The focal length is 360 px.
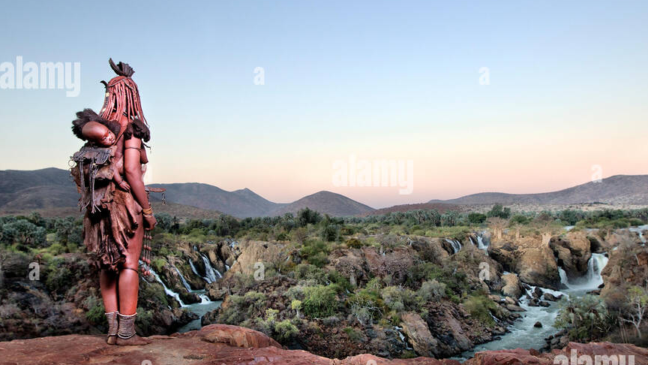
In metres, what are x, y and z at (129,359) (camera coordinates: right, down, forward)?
(-2.37, 2.23, 4.77)

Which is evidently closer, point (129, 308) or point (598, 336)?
point (129, 308)

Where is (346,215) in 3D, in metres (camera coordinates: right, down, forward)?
(4.28, 5.86, 61.53)

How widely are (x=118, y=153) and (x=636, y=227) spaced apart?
41.3m

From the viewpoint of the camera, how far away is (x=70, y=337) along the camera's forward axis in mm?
5923

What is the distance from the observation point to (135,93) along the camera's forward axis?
619cm

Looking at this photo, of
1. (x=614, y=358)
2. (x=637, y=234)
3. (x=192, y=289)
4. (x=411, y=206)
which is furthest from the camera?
(x=411, y=206)

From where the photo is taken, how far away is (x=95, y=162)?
5.49m

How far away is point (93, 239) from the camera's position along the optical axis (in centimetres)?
583

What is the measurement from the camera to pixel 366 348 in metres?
11.8

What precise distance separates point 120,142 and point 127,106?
24.3 inches

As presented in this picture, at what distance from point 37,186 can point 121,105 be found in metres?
66.1

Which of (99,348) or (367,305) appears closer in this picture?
(99,348)

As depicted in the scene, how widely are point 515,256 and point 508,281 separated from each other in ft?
17.5

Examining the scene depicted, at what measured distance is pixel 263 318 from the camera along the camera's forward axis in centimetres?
1292

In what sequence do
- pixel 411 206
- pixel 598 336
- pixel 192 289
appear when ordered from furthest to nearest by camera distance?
pixel 411 206 > pixel 192 289 > pixel 598 336

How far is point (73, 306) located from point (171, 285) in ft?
20.6

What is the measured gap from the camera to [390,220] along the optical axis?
39967mm

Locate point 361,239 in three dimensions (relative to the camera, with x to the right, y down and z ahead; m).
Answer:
(2.47, 3.55, 21.77)

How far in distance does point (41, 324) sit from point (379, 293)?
1085 centimetres

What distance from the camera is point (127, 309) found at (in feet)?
19.1

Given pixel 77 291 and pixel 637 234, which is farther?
pixel 637 234

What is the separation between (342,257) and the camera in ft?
58.5
